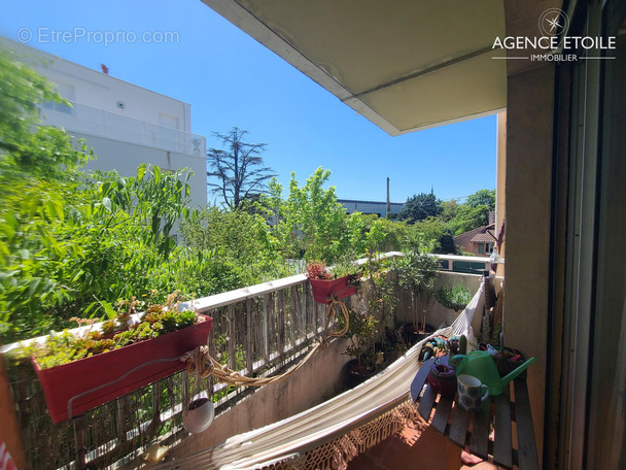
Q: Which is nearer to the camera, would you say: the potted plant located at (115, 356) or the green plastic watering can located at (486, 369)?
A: Closer: the potted plant
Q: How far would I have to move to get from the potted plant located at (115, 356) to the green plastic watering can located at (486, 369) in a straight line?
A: About 113cm.
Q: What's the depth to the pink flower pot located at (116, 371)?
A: Somewhere near 87cm.
